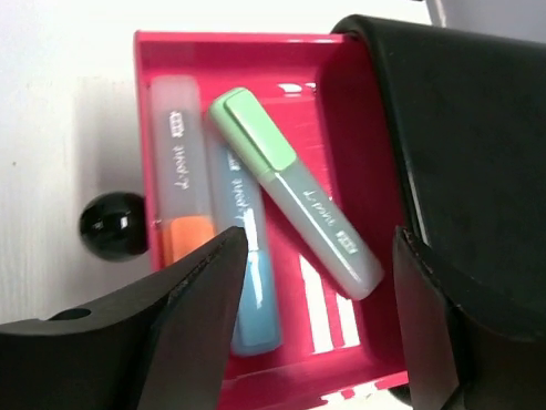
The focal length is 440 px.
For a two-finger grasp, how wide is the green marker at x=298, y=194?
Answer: about 2.1cm
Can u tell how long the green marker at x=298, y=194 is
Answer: about 11.3cm
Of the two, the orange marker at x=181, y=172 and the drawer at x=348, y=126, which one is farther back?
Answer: the drawer
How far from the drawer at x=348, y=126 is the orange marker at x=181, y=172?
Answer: about 9.0cm
